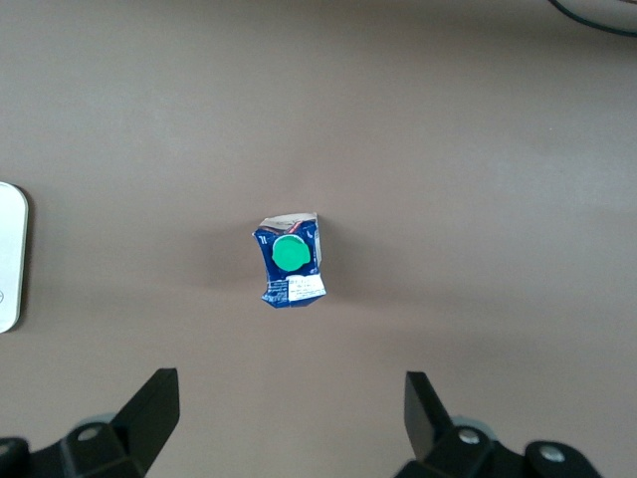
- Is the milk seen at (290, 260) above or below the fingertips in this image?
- Above
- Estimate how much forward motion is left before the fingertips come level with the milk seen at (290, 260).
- Approx. 19.4 centimetres
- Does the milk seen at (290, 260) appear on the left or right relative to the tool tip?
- Left
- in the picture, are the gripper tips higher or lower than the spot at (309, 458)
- Higher
